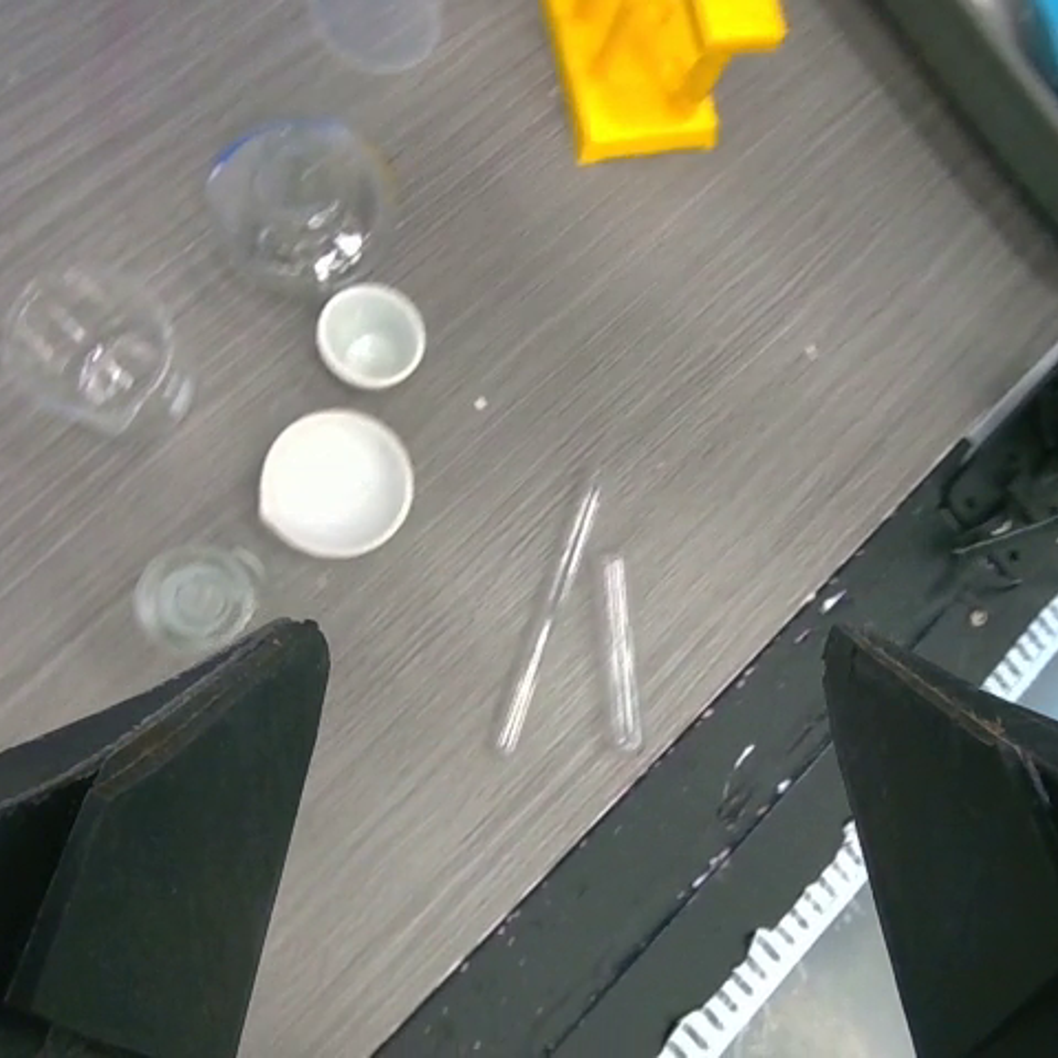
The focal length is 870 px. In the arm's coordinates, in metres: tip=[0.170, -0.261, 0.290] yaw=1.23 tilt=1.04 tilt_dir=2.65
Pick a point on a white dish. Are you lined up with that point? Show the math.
White dish: pixel (338, 472)
Where the gripper would land, going straight down: (434, 650)
Gap right in the picture: about -0.047 m
Gap up in the picture: about 0.079 m
Picture right, in the arm's axes = (cos(yaw), sin(yaw)) = (cos(1.23), sin(1.23)) = (0.334, 0.942)
Picture up, in the arm's axes = (-sin(yaw), cos(yaw)) = (-0.942, 0.334)
Move = gap right * picture right + gap up * picture up = -0.047 * (0.334, 0.942) + 0.079 * (-0.942, 0.334) = (-0.090, -0.018) m
Target = tip + move = (0.170, -0.261) + (-0.090, -0.018) = (0.080, -0.279) m
Length of the move = sqrt((-0.090)^2 + (-0.018)^2) = 0.092 m
Lined up (within 0.02 m)? 0.092 >= 0.02, so no
